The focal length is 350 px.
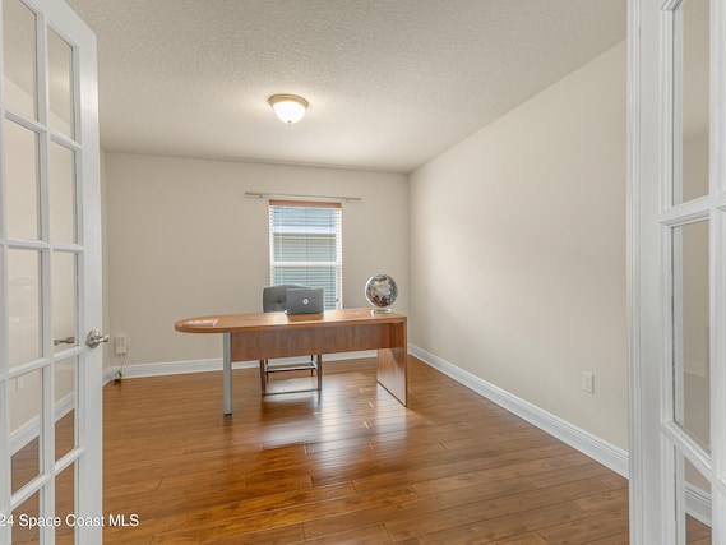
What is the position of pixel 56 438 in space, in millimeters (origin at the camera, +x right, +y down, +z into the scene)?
(-903, 490, 1063)

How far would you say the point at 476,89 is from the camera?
2422mm

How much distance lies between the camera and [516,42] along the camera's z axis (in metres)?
1.89

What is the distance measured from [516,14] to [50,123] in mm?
1971

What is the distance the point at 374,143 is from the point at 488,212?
53.1 inches

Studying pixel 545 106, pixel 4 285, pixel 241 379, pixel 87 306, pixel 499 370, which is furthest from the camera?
pixel 241 379

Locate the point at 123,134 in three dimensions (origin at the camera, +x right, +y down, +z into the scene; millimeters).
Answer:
(-2204, -1272, 3292)

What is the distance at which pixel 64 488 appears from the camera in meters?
1.09

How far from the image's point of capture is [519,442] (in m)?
2.26

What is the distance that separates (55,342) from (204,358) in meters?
3.15

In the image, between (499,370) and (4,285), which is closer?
(4,285)

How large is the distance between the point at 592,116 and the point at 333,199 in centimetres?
292

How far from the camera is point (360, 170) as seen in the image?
4.45 meters

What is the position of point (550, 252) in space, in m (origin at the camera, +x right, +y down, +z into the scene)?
(1.31, -0.14, 2.36)

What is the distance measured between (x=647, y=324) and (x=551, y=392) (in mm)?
1849

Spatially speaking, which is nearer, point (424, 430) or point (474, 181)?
point (424, 430)

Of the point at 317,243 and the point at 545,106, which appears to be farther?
the point at 317,243

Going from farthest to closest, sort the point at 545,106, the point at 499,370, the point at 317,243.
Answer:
the point at 317,243, the point at 499,370, the point at 545,106

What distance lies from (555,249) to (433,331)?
6.47 feet

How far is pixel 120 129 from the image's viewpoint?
10.4 ft

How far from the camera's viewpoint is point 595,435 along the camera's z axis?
2.05 metres

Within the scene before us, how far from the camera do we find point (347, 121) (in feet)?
9.81

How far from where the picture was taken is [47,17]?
1.05 m
